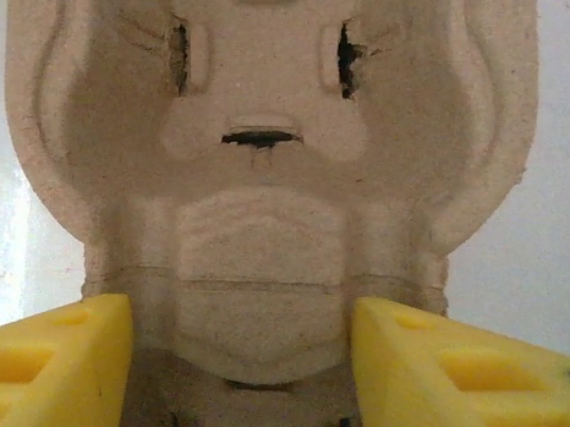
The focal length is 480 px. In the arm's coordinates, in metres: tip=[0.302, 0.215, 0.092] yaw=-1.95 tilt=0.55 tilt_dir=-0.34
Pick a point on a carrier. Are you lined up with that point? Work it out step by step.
Carrier: at (262, 97)
Where the gripper would land: (241, 317)
Offset right in the image ≈ 0.005 m
Offset up in the image ≈ 0.048 m
Image right, in the arm's axes = (cos(yaw), sin(yaw)) = (cos(-1.95), sin(-1.95)) = (-0.370, -0.929)
Image up, in the arm's axes = (-sin(yaw), cos(yaw)) = (0.929, -0.370)
Move = offset right × image right + offset up × image up = 0.005 × (-0.370, -0.929) + 0.048 × (0.929, -0.370) = (0.043, -0.022) m
Goal = tip + move = (0.302, 0.215) + (0.043, -0.022) = (0.345, 0.193) m
Distance to move = √(0.043² + (-0.022)²) = 0.048 m
Lined up (within 0.02 m)? 0.048 ≥ 0.02, so no
